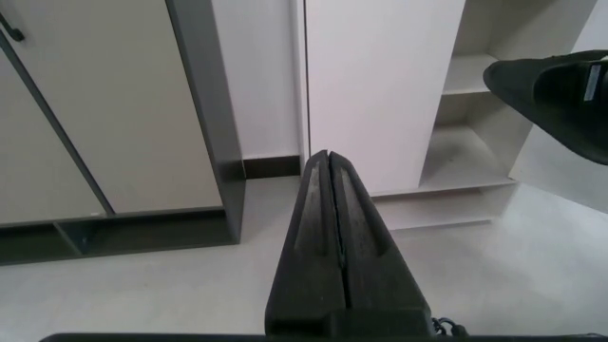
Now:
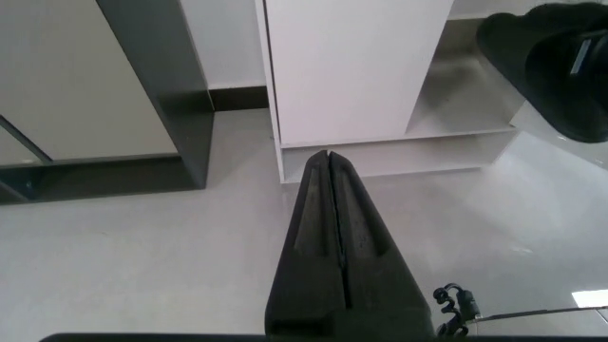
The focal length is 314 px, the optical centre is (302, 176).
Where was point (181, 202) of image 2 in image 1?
[218, 256]
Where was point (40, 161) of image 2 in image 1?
[105, 214]
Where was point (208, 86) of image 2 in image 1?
[243, 157]
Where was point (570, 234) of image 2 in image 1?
[589, 280]
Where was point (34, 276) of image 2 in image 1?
[79, 325]
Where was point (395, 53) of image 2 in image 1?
[405, 118]
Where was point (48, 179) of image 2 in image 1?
[101, 235]
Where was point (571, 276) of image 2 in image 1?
[600, 321]
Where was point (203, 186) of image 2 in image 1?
[238, 241]
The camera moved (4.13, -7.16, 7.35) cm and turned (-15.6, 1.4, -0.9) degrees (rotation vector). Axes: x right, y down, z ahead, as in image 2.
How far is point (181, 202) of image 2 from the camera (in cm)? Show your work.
In image 1: (218, 256)
Lens distortion: small
Corrected for the turn = (218, 256) rotated by (15.6, -1.4, 0.9) degrees = (212, 168)
Disparity in y = 168 − 202 = -34 px
Pixels from centre = 168 − 176 = -8 px
Depth = (focal length × move down − pixels from centre × move ahead) ÷ disparity = (314 × (-7.16) − (-8) × 7.35) ÷ (-34) = (-2248.24 − (-58.8)) ÷ (-34) = -2189.44 ÷ (-34) = 64.4 cm
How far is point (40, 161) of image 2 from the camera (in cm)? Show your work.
In image 1: (105, 214)
Lens distortion: small
Corrected for the turn = (105, 214) rotated by (15.6, -1.4, 0.9) degrees = (93, 125)
Disparity in x = 93 − 40 = 53 px
Pixels from centre = 93 − 302 = -209 px
Depth = (focal length × move right − pixels from centre × move ahead) ÷ disparity = (314 × 4.13 − (-209) × 7.35) ÷ 53 = (1296.82 − (-1536.15)) ÷ 53 = 2832.97 ÷ 53 = 53.5 cm
